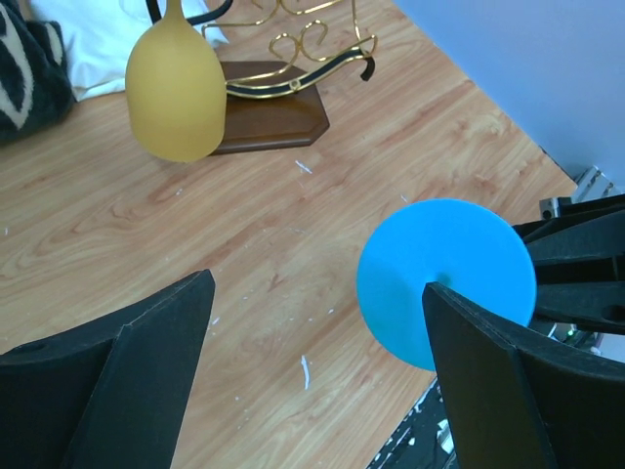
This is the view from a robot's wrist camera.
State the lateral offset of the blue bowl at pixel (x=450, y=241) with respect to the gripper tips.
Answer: 5.7 cm right
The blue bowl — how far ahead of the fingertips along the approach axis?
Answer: about 2.4 cm
